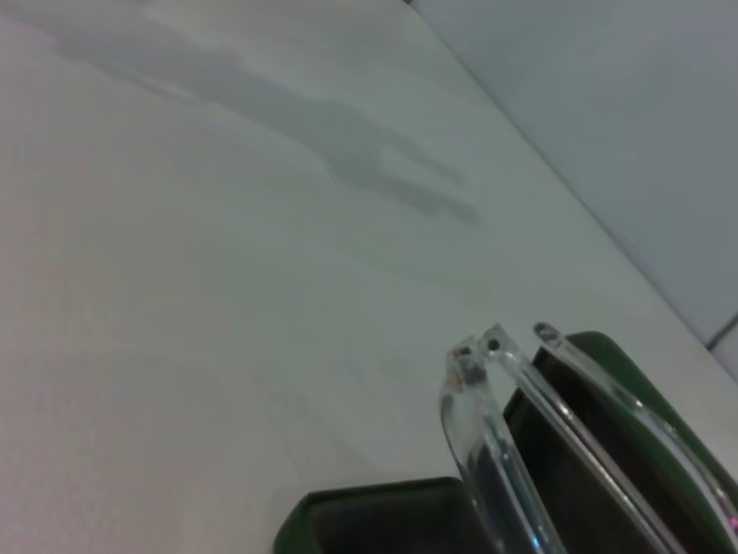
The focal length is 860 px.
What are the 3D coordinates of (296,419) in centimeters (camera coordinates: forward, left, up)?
(25.9, 2.2, -4.2)

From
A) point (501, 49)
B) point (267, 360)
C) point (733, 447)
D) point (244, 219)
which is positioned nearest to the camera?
point (267, 360)

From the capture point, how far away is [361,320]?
0.320m

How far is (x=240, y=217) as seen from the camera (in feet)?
1.084

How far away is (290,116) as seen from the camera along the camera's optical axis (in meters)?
0.429

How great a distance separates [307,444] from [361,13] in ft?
1.447

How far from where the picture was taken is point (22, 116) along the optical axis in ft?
1.008

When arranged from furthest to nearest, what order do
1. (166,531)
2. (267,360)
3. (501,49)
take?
(501,49) > (267,360) > (166,531)

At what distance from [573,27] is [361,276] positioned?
1.021 ft

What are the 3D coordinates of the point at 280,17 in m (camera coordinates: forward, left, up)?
(0.527, 0.053, 0.157)

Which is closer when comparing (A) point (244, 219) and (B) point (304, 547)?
(B) point (304, 547)

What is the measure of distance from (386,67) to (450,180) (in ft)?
0.403

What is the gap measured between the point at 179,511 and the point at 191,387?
43 millimetres

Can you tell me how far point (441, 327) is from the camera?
1.143 feet

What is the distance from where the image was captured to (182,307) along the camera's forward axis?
27.1 cm

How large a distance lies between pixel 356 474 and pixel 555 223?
298mm

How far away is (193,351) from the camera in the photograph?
25.8 cm

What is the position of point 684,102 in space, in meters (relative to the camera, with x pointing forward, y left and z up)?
(0.504, -0.186, 0.103)

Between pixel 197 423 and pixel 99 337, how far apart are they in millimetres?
36

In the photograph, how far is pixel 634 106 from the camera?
531mm

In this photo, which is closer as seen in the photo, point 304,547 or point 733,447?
point 304,547

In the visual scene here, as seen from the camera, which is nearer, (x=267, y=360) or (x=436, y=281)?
(x=267, y=360)

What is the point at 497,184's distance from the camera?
509 millimetres
